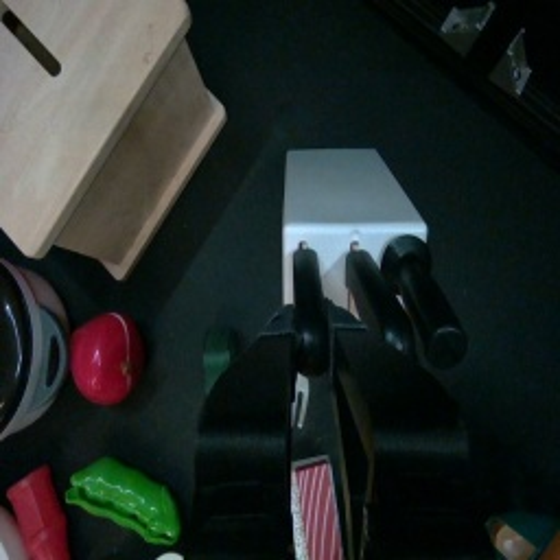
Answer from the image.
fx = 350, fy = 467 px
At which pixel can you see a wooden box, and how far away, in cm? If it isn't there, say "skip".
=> <88, 110>, 20.1 cm
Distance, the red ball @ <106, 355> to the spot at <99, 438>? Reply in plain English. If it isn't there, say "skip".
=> They're about 7.7 cm apart.
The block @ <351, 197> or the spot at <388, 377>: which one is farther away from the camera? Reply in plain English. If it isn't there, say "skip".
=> The block @ <351, 197> is the farther one.
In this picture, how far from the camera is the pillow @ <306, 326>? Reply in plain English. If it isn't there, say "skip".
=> skip
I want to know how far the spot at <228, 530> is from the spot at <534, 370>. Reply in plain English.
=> The distance is about 30.9 cm.
